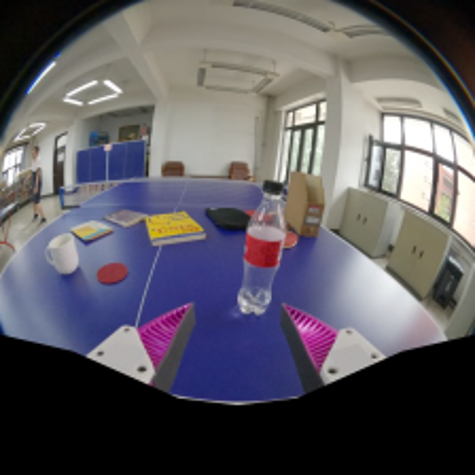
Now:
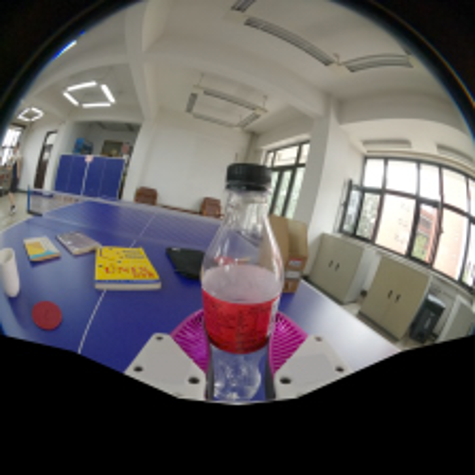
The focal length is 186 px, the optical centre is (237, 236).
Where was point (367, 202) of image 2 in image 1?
[393, 157]
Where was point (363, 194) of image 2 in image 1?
[384, 149]
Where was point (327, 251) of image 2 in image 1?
[354, 205]
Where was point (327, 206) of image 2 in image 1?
[351, 162]
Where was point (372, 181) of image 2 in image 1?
[391, 137]
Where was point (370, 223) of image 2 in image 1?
[396, 179]
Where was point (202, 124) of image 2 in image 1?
[216, 93]
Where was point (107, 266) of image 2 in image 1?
[159, 228]
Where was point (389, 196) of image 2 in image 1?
[408, 152]
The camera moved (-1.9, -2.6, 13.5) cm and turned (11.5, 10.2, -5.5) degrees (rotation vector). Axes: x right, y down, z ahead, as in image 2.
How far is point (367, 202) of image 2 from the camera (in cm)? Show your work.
In image 1: (393, 157)
Lens distortion: too large to triangulate
Depth ≈ 327.4 cm
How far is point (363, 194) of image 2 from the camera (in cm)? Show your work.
In image 1: (384, 149)
Lens distortion: too large to triangulate
Depth ≈ 336.9 cm
